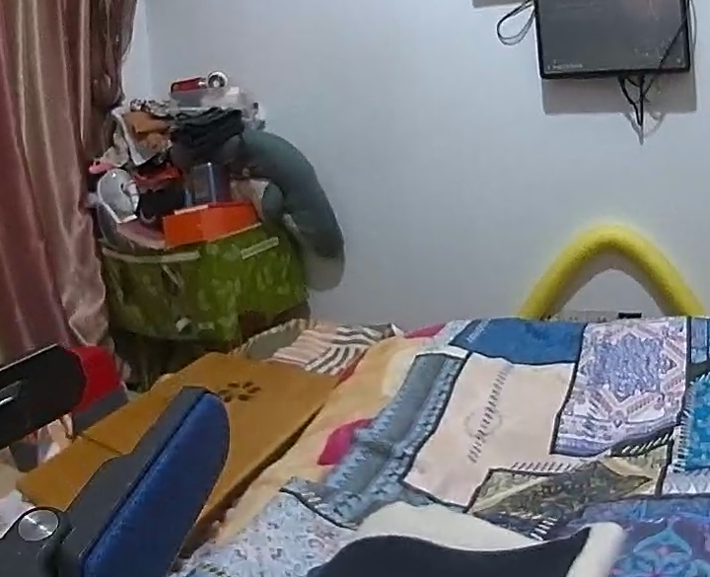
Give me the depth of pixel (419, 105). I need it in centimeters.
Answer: Approximately 173.8 centimeters.
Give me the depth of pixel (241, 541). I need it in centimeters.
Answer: Approximately 59.0 centimeters.
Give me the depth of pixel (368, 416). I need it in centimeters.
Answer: Approximately 85.6 centimeters.
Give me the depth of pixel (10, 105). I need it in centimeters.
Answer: Approximately 161.1 centimeters.
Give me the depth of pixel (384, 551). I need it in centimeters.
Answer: Approximately 43.2 centimeters.
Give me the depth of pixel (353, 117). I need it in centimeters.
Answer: Approximately 185.6 centimeters.
